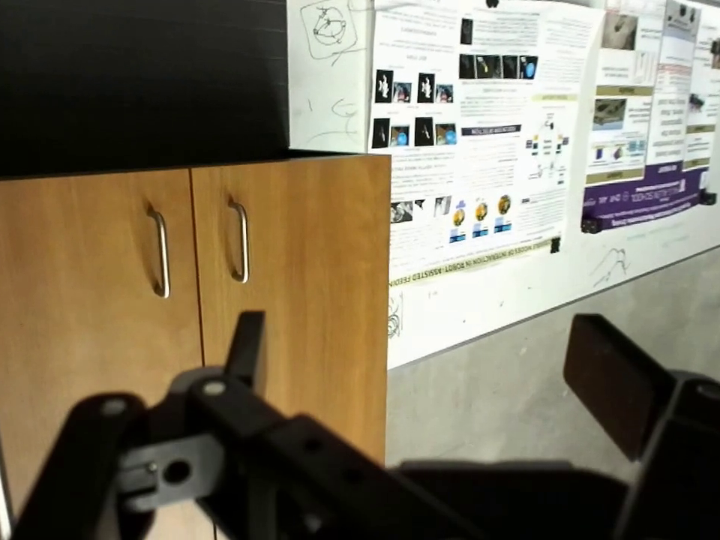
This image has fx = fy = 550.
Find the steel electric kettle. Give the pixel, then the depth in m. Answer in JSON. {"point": null, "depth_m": null}
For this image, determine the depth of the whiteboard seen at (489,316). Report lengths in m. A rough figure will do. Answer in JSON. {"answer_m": 1.8}
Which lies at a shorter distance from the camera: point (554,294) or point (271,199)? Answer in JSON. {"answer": "point (271,199)"}
